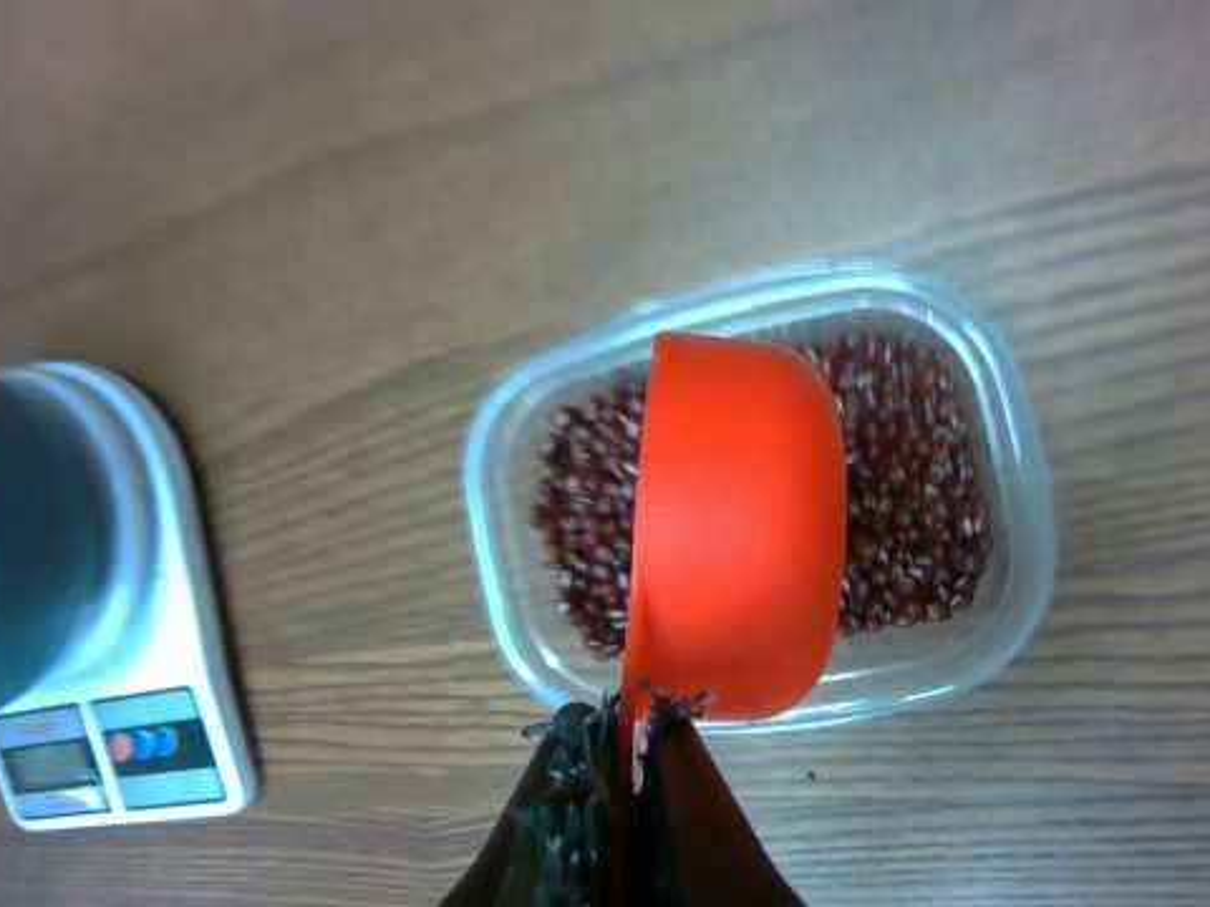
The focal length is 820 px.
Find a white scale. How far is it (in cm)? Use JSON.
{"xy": [114, 744], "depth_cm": 37.7}
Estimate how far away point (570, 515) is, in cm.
27.0
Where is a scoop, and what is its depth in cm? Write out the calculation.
Pixel: (742, 457)
Edges: (726, 716), (752, 341)
Apparent span = sqrt((752 - 726)^2 + (716 - 341)^2) = 376 px
Actual span: about 5.7 cm
Depth = focal length * actual span / apparent span = 820 * 5.7 / 376 = 12.4 cm
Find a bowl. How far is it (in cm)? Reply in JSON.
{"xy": [898, 668], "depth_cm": 21.3}
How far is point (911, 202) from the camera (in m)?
0.27
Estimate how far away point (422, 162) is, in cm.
33.5
